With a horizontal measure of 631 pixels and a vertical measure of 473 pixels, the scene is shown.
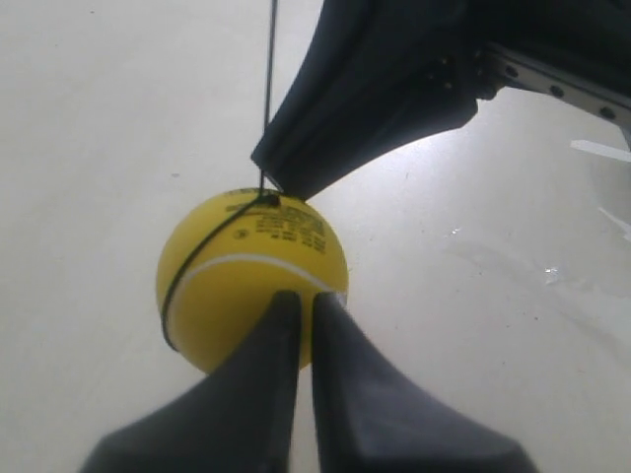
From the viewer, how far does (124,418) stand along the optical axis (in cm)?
19.9

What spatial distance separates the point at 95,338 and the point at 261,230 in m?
0.140

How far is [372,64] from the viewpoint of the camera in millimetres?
124

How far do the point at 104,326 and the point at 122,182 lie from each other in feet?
0.349

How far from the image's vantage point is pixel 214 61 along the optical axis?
17.25 inches

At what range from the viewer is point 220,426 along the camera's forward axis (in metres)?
0.059

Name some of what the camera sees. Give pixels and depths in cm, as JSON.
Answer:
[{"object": "ball", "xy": [232, 296], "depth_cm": 12.2}]

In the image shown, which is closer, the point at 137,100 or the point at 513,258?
the point at 513,258

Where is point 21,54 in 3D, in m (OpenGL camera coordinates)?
(-0.242, 0.133, -0.406)

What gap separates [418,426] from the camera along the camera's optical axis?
6.1 cm

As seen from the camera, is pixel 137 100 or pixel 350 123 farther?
pixel 137 100

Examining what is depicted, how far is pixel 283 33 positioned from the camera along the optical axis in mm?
502

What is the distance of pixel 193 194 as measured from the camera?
303 mm

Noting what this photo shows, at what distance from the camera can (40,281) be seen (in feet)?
0.797

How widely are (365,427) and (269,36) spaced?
1.572 ft

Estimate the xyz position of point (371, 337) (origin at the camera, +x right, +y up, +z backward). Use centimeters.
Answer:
(2.9, -6.1, -24.3)

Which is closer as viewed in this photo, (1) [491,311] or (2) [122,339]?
(2) [122,339]

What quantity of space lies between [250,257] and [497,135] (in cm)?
33.5
